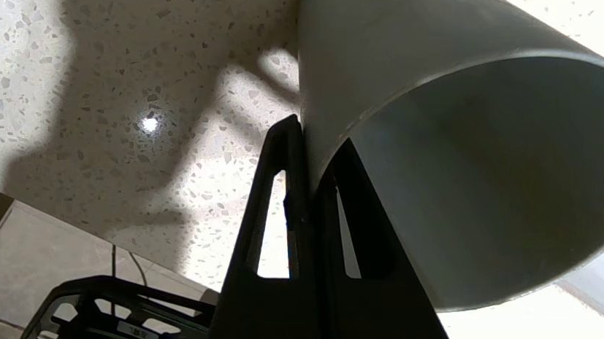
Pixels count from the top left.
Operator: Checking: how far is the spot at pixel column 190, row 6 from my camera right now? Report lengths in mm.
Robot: 188 mm
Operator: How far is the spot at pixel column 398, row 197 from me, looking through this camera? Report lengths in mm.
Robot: 171 mm
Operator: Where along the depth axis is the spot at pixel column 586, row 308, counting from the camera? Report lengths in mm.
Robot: 327 mm
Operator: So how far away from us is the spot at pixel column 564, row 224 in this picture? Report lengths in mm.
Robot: 132 mm
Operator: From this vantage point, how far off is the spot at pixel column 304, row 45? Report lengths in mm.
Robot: 158 mm
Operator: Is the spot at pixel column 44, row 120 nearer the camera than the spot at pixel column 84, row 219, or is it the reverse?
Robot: The spot at pixel column 44, row 120
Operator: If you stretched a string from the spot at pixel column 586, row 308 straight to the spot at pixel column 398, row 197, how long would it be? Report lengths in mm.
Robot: 233 mm
